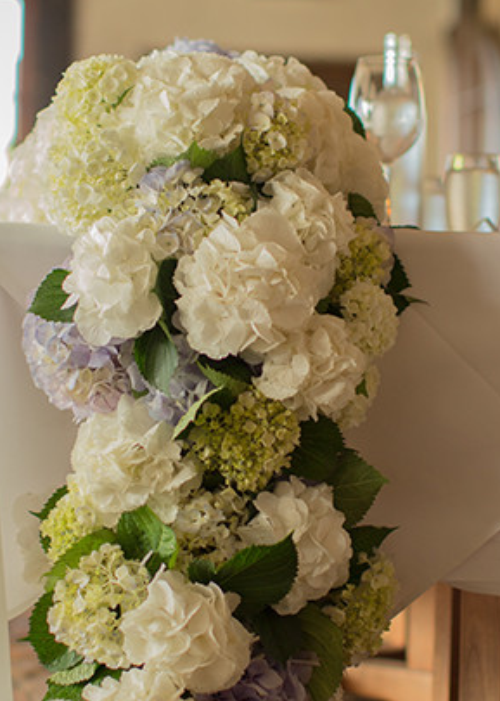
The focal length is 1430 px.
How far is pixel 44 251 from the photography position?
5.23 feet

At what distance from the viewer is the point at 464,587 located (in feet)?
5.55

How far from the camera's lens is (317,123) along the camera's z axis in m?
1.56

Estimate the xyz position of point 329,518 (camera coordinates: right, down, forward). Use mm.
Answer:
(83, 175, 1490)

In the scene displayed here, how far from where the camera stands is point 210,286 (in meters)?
1.40

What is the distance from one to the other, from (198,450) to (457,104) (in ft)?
27.4

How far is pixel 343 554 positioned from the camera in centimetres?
150

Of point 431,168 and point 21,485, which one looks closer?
point 21,485

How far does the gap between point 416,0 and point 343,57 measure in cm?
61

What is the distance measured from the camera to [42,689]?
259 cm

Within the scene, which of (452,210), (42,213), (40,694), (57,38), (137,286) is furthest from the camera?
(57,38)

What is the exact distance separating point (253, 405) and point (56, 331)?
0.22 m

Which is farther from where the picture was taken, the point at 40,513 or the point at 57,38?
the point at 57,38

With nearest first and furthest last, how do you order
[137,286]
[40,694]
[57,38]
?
[137,286] < [40,694] < [57,38]

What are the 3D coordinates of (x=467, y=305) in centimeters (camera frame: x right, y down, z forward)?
(25, -5, 166)

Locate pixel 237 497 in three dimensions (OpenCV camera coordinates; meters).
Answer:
(-0.01, 0.15, 1.49)

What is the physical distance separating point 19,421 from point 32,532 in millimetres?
133

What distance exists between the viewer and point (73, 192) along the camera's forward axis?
4.94 ft

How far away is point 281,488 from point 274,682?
204 millimetres

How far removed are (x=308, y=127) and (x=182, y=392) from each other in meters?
0.32

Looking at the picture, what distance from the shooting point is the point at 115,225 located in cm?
143

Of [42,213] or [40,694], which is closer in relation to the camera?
[42,213]

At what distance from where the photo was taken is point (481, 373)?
166 cm
